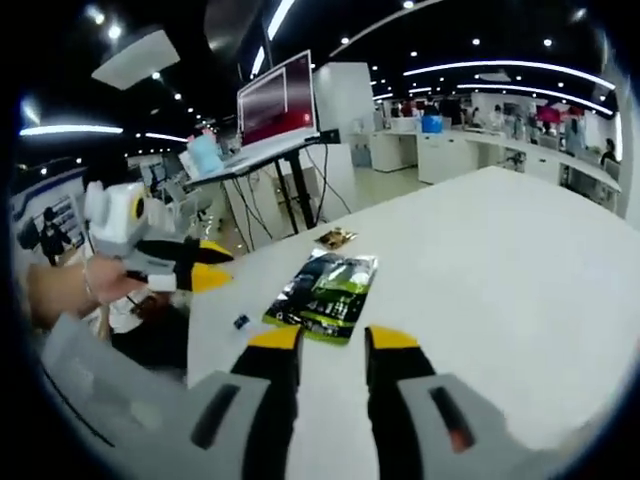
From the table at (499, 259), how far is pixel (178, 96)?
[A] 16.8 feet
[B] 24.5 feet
[A] 16.8 feet
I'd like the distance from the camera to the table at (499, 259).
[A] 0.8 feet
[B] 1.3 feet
[A] 0.8 feet
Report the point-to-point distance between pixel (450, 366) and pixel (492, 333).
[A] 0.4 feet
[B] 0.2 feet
[B] 0.2 feet
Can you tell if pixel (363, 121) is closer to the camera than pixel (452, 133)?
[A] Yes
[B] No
[B] No
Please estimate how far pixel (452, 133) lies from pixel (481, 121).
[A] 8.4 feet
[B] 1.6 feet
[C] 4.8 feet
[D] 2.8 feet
[A] 8.4 feet
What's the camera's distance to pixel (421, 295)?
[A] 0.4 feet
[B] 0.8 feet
[B] 0.8 feet
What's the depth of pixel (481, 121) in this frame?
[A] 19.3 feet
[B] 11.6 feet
[B] 11.6 feet
